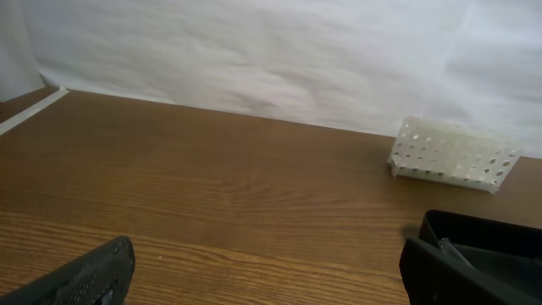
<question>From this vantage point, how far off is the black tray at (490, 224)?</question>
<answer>about 13.2 inches</answer>
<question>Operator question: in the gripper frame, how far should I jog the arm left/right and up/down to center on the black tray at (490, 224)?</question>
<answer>10.5 inches right, 6.1 inches down</answer>
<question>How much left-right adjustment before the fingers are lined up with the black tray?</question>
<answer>10.5 inches right</answer>
